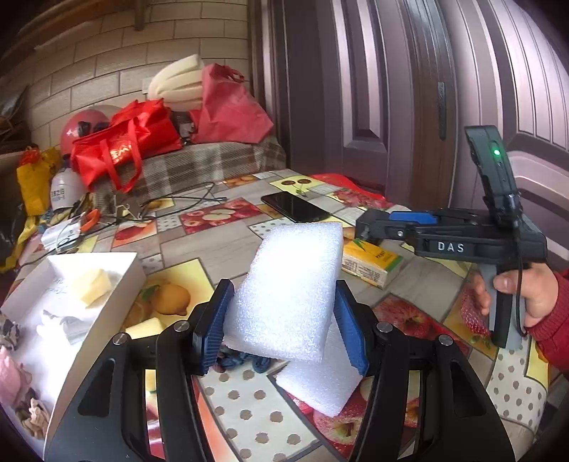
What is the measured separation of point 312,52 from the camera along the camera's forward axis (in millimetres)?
683

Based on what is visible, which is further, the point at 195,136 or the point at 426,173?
the point at 195,136

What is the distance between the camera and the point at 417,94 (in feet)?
1.219

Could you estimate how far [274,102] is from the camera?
80.4 centimetres

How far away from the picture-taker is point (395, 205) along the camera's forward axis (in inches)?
16.40

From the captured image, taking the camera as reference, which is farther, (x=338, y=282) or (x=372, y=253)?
(x=372, y=253)

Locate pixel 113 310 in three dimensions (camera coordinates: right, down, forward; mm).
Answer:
(-171, 79, 164)

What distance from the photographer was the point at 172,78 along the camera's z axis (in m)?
0.570

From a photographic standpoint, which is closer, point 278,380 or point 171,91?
point 278,380

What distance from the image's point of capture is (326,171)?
0.936 m

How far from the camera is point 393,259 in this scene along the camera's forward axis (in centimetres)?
23.1

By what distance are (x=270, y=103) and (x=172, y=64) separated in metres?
0.446

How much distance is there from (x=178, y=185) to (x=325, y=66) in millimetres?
762

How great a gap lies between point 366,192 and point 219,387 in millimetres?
777

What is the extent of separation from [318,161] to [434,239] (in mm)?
842

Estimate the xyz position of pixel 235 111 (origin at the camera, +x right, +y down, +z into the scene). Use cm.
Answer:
(-15.9, -41.6, 66.1)

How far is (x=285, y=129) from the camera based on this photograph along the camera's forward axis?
816 mm

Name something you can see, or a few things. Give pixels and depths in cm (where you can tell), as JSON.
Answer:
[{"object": "yellow sponge", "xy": [94, 286]}, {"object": "white box", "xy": [117, 263], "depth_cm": 23.3}, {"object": "red sleeve", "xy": [553, 329]}, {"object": "white foam block", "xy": [292, 284], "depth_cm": 10.4}]
